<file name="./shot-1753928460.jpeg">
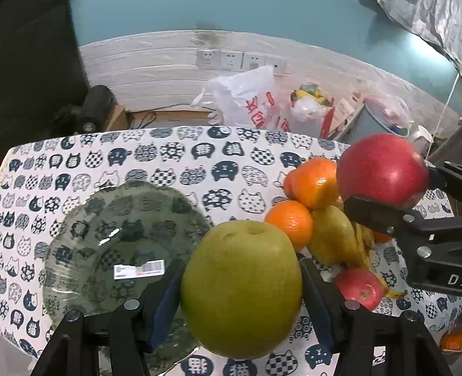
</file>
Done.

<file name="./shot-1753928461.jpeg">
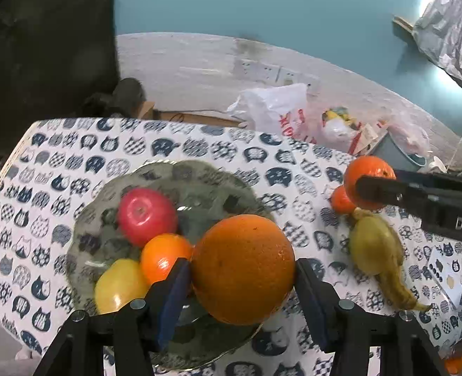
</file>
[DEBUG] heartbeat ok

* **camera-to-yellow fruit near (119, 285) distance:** 0.169 m.
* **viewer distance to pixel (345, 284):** 0.246 m.
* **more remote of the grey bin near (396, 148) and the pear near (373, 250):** The grey bin.
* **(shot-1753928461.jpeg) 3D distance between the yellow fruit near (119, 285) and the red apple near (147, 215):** 0.081 m.
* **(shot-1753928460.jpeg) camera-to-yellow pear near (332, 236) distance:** 0.240 m.
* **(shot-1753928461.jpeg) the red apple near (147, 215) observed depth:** 0.220 m.
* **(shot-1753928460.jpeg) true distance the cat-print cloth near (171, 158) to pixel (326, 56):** 0.731 m.
